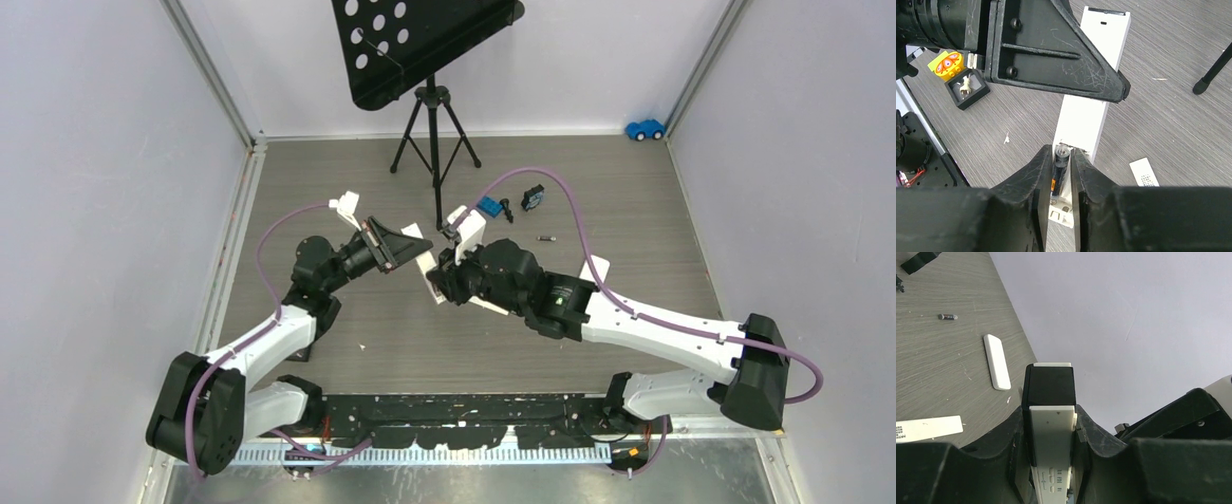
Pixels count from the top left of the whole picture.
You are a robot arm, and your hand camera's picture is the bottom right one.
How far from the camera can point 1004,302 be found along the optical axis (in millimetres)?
712

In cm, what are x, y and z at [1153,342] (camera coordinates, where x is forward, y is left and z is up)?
(75.7, -29.5, 11.6)

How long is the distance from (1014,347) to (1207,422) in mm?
564

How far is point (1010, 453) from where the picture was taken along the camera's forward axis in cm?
7.1

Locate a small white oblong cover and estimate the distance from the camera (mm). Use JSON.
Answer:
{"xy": [997, 362], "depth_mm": 518}

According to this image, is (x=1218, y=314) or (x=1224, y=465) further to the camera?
(x=1218, y=314)

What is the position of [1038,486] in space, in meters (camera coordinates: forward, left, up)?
(0.143, 0.016, -0.069)

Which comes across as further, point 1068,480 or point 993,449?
point 1068,480

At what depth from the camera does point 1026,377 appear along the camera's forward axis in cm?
10.5

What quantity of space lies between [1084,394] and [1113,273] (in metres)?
0.414

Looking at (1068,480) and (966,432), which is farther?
(966,432)

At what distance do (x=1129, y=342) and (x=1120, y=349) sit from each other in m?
0.035

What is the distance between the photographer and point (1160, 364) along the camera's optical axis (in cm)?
77.4

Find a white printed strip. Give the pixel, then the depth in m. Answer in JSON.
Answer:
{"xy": [910, 430], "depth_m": 0.289}

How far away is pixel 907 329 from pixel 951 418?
0.505 ft

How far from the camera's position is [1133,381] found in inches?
31.59

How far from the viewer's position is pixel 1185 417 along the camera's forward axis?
0.186 m

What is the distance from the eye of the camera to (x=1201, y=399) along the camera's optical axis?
0.186m

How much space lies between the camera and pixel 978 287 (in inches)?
23.14
